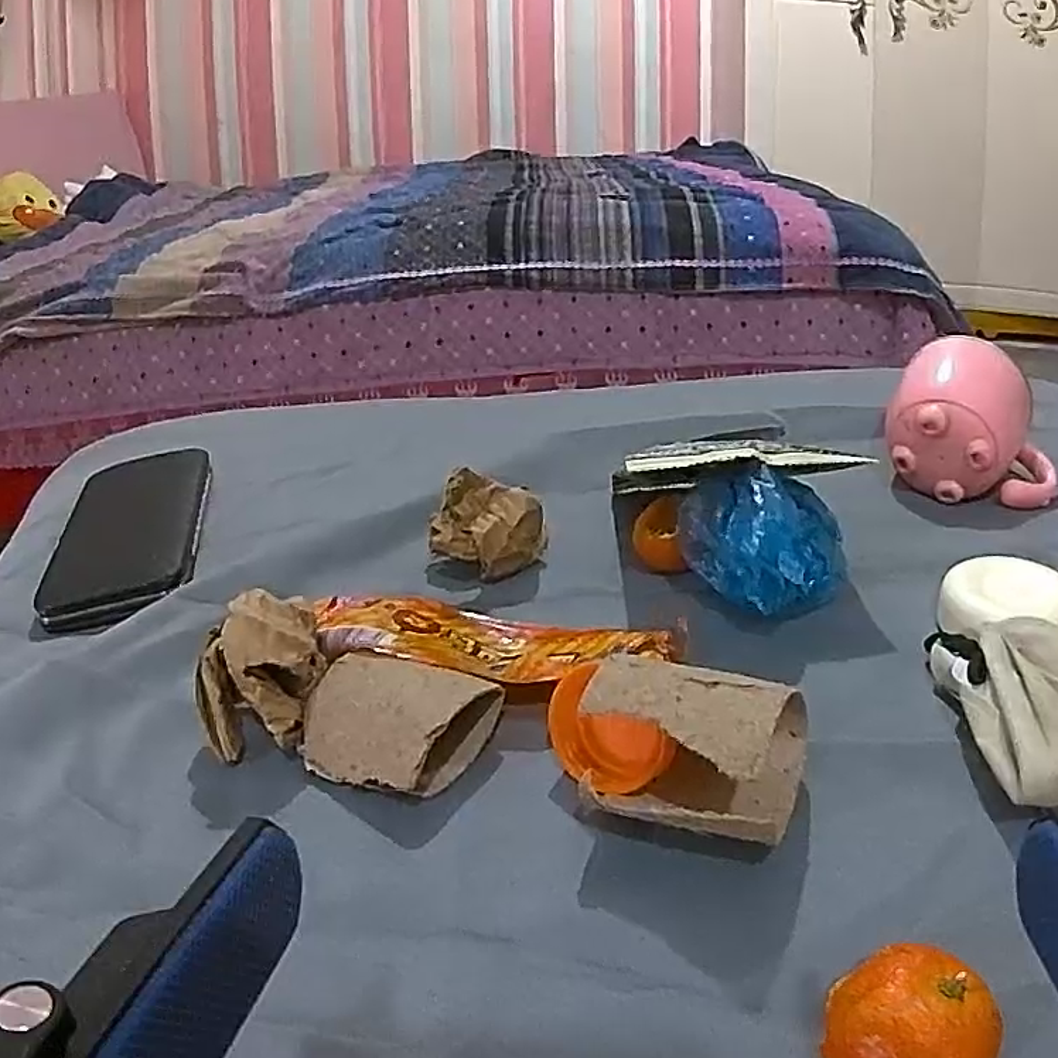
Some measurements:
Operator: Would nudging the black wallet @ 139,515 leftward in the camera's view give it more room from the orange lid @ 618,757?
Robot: yes
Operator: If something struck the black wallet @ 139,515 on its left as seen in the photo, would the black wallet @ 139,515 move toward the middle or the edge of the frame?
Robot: the middle
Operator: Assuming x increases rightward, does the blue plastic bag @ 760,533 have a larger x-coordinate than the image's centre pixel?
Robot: yes
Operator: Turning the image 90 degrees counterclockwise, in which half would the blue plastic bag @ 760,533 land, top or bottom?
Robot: top
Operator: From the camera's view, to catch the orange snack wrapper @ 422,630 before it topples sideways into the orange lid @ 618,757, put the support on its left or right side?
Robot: right
